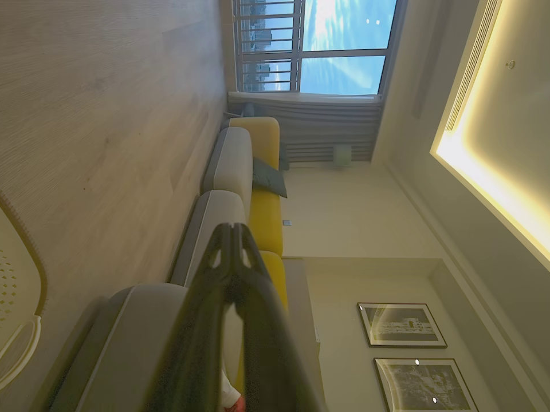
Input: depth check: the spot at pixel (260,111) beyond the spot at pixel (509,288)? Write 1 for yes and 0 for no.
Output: 1
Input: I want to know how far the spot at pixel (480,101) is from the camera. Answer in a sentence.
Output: Seen from the camera, the spot at pixel (480,101) lies at a depth of 3.23 m.
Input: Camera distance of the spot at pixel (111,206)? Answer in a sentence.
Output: In this image, the depth of the spot at pixel (111,206) is roughly 0.86 m.
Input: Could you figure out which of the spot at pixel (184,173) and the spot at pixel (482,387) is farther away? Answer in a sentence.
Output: Of the spot at pixel (184,173) and the spot at pixel (482,387), the one farther from the camera is the spot at pixel (482,387).
